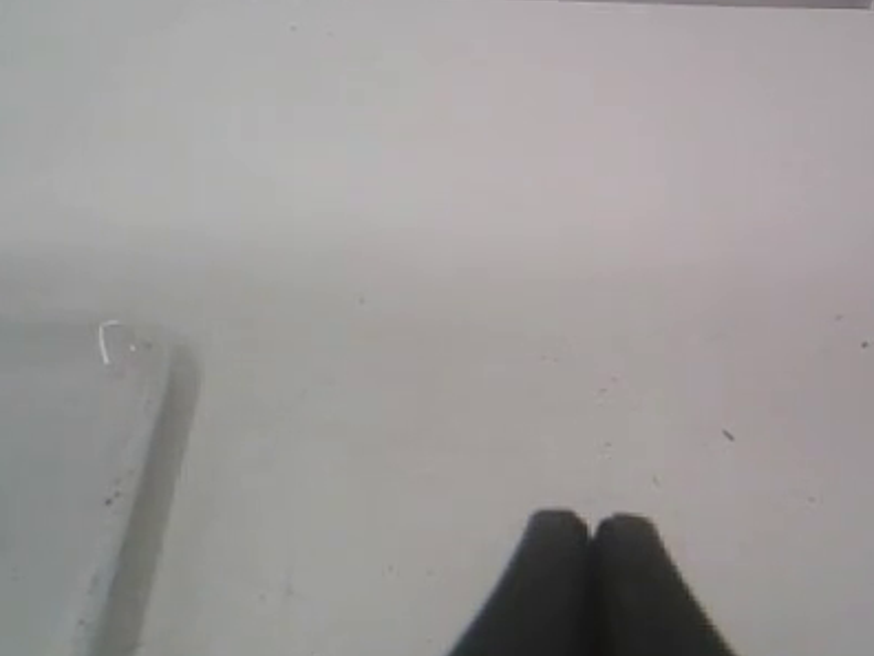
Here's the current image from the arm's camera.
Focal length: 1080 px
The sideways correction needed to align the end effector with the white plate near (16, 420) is 189 millimetres to the left.
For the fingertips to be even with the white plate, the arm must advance 231 millimetres.
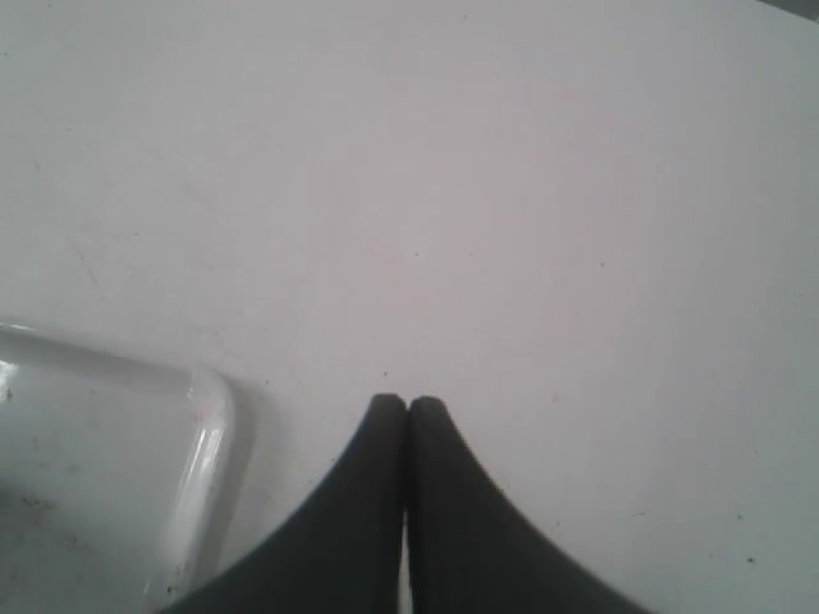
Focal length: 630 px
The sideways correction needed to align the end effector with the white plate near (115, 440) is 135 millimetres to the left.
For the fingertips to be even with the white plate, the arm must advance 154 millimetres.
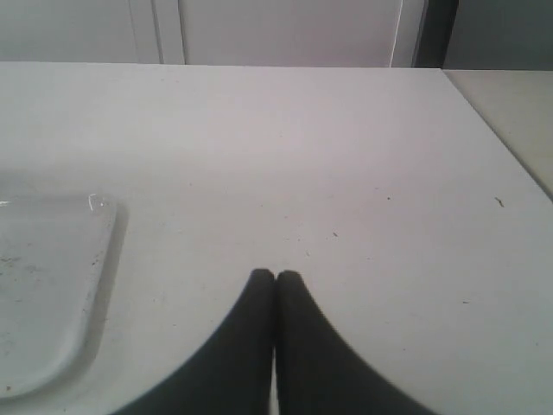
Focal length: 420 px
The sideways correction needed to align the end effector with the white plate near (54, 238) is 184 millimetres to the left.
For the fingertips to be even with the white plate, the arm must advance 228 millimetres.
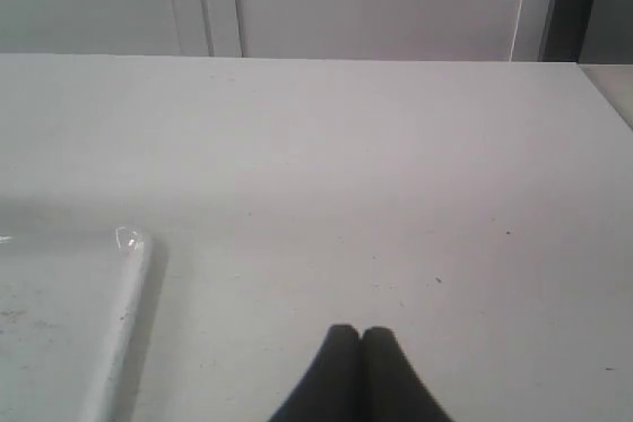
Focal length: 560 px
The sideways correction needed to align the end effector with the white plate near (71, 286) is 183 millimetres to the left.
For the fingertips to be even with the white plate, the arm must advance 226 millimetres.
